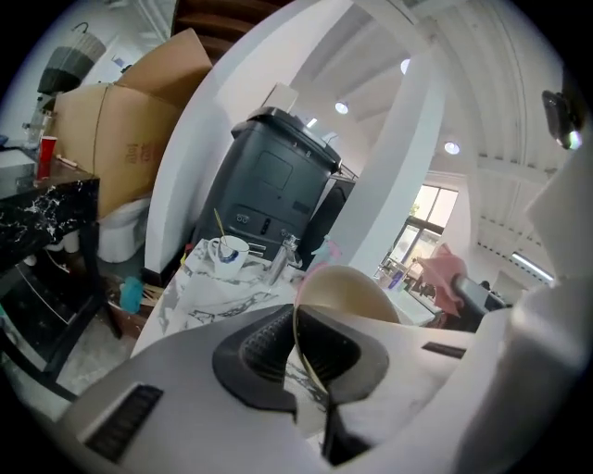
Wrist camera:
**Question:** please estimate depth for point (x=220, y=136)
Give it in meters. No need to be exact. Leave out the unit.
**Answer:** 0.65

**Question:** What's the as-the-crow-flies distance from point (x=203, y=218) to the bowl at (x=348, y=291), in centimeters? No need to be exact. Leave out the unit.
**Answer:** 68

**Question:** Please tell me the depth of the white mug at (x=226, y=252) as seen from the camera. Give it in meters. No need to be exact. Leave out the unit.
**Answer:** 0.30

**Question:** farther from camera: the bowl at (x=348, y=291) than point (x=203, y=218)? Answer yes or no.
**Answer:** No

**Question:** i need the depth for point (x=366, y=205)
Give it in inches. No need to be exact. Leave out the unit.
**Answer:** 23

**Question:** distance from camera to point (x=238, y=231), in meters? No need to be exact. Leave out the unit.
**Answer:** 0.62

